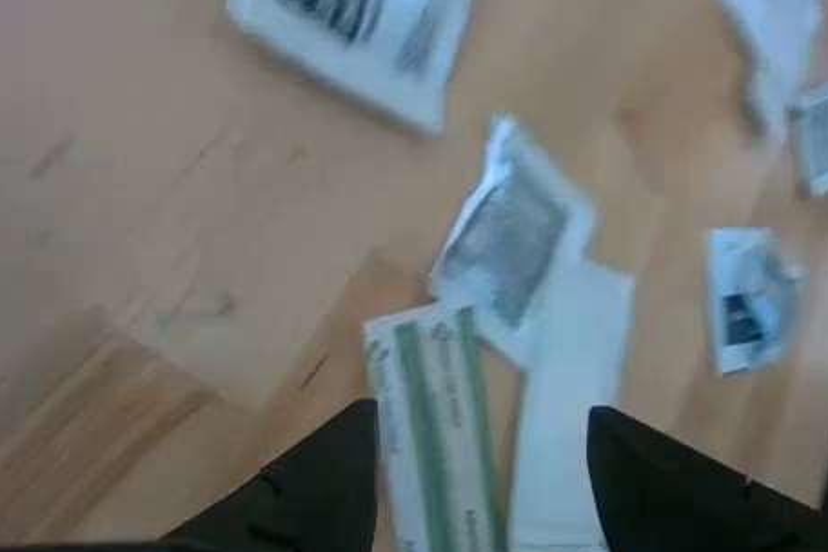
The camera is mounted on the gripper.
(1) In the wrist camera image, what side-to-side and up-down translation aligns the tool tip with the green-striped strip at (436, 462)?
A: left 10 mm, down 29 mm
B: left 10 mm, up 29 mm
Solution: A
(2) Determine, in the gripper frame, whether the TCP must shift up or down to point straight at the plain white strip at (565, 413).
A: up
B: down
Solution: B
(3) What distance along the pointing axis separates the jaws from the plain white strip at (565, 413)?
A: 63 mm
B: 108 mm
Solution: A
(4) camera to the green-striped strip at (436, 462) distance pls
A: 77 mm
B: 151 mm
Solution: B
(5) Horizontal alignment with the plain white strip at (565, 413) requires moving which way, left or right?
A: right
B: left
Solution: A
